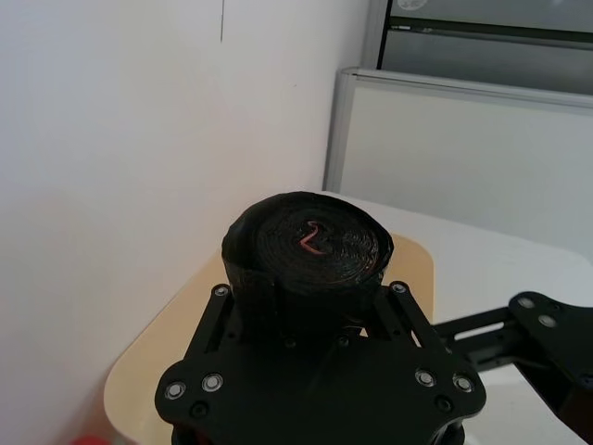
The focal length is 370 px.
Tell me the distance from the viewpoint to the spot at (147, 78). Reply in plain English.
Approximately 25.7 cm.
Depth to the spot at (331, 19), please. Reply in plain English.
Depth: 62.3 cm.
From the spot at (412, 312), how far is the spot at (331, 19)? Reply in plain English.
Close to 61.9 cm.
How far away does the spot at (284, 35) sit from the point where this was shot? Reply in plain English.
45.8 cm from the camera.
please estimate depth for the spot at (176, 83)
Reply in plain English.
It's 28.8 cm away.
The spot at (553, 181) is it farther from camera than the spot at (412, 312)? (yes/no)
Yes
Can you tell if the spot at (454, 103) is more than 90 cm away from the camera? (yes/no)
No
